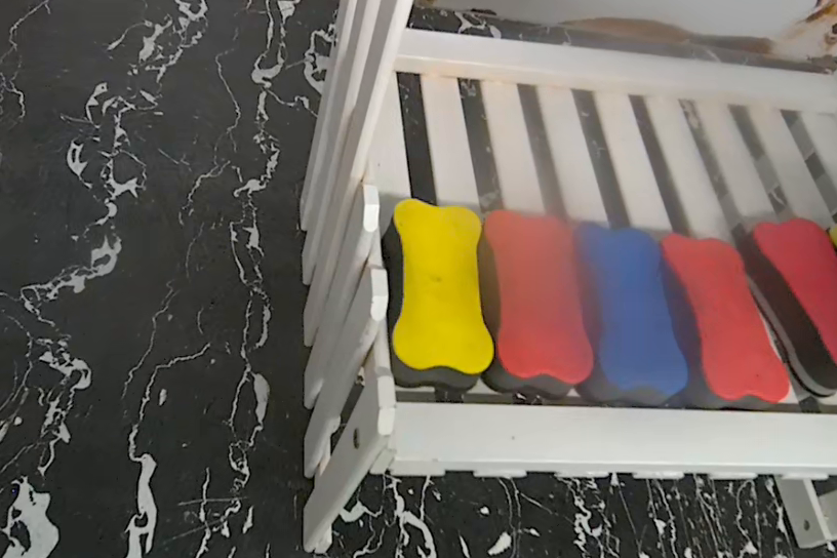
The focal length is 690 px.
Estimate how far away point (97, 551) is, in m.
0.336
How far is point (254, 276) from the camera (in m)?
0.429
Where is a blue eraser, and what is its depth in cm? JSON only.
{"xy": [640, 372], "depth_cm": 25.3}
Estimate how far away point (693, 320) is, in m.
0.268
